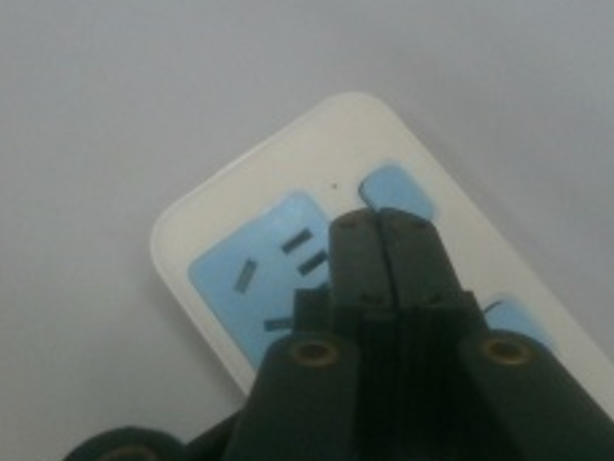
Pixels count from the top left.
**Camera-to-small blue button at (397, 190) range?
A) 28.3 cm B) 14.4 cm C) 7.3 cm**
B)

**What is the distance between the camera and pixel (294, 44)?
A) 18.7 cm B) 26.5 cm**
A)

**Range to the power strip at (251, 198)?
A) 67.9 cm B) 148.2 cm C) 31.1 cm D) 14.2 cm**
D)

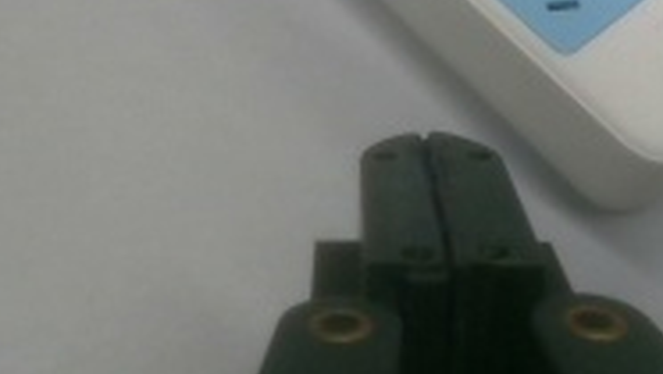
**Camera-to-pixel (504, 19) range?
A) 66.0 cm B) 33.3 cm C) 16.8 cm D) 8.5 cm**
C)

**What is the distance between the camera and pixel (611, 12)?
A) 16.9 cm B) 35.8 cm**
A)

**Range to pixel (319, 44)?
A) 40.0 cm B) 19.8 cm**
B)

